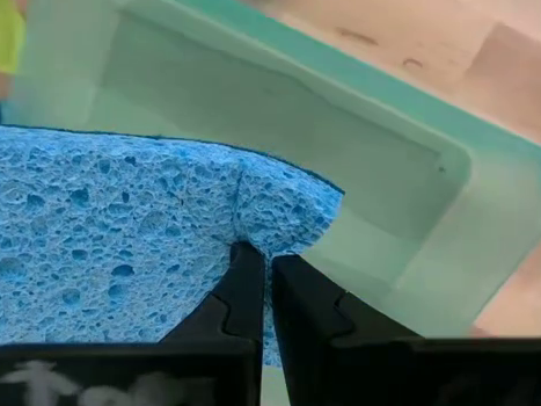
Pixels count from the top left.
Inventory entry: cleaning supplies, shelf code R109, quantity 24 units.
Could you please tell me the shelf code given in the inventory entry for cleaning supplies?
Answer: The shelf code for cleaning supplies is R109.
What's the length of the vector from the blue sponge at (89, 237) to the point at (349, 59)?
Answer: ~17.5 centimetres
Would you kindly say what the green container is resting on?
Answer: The green container is resting on a light wooden surface.
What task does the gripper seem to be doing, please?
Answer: Picking up or placing a sponge
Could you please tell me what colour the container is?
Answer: Pale green
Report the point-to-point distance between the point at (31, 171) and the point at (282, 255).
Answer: ~7.6 centimetres
